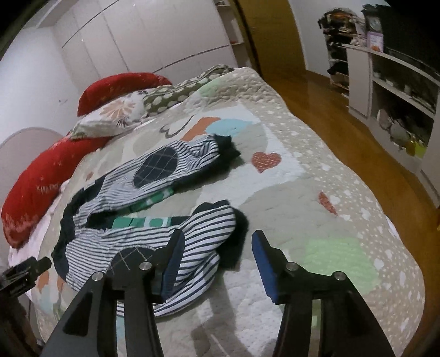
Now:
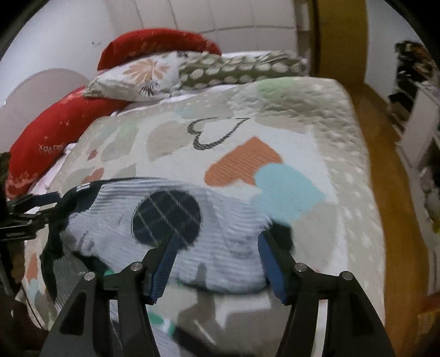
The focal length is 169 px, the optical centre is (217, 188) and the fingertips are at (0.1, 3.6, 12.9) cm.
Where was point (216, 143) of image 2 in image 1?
[180, 130]
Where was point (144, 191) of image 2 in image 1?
[138, 163]
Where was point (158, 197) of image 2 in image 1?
[148, 160]
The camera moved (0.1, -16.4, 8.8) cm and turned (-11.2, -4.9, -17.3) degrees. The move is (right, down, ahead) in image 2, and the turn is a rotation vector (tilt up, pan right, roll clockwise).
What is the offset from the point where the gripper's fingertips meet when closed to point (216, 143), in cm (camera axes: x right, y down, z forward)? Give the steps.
In image 1: (180, 130)
Lens distortion: too large to triangulate
Estimated depth ≈ 28.6 cm
Right of the camera ≈ -0.1 cm
Down from the camera ≈ -7.9 cm
Offset = (right, down, depth) - fingertips = (-0.1, -7.9, 28.6) - (0.1, 3.6, 12.9) = (-0.2, -11.5, 15.7) cm
Would closing now pinch that exact spot? no
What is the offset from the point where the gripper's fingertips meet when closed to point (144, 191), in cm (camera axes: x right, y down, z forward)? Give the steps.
In image 1: (138, 163)
Lens distortion: too large to triangulate
Estimated depth ≈ 23.4 cm
Right of the camera ≈ -10.7 cm
Down from the camera ≈ 0.4 cm
Offset = (right, down, depth) - fingertips = (-10.7, 0.4, 23.4) - (0.1, 3.6, 12.9) = (-10.8, -3.2, 10.5) cm
Would closing now pinch that exact spot? no
